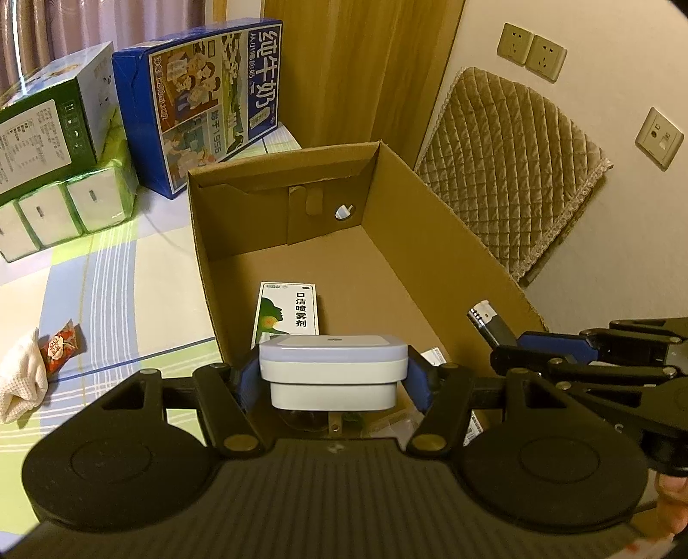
I'd like to know how much farther pixel 580,186 is than the green-and-white spray carton at 289,311 from where the camera is. Give it in m. Around 0.166 metres.
Estimate the true distance between pixel 378,207 and the blue milk carton case at 206,102. Give it in m. Around 0.287 metres.
Is it the black lighter at 488,321 or the blue milk carton case at 206,102 that's farther from the camera? The blue milk carton case.
Please compare the white square box at 333,366 and the open cardboard box at 438,240 and say which is nearer to the camera. The white square box.
Estimate the distance from the camera to pixel 184,231. Give it in m. Around 0.388 metres.
